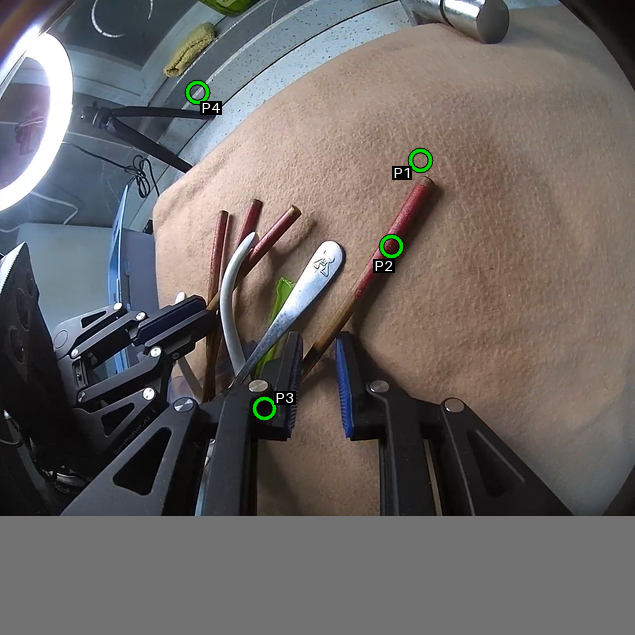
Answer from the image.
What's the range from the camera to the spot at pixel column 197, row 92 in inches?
9.6
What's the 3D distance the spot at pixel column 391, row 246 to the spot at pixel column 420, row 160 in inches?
1.7
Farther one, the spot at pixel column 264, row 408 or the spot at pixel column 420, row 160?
spot at pixel column 420, row 160
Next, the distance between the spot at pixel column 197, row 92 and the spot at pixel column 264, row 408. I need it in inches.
15.1
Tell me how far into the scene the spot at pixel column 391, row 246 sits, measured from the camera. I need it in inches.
4.0
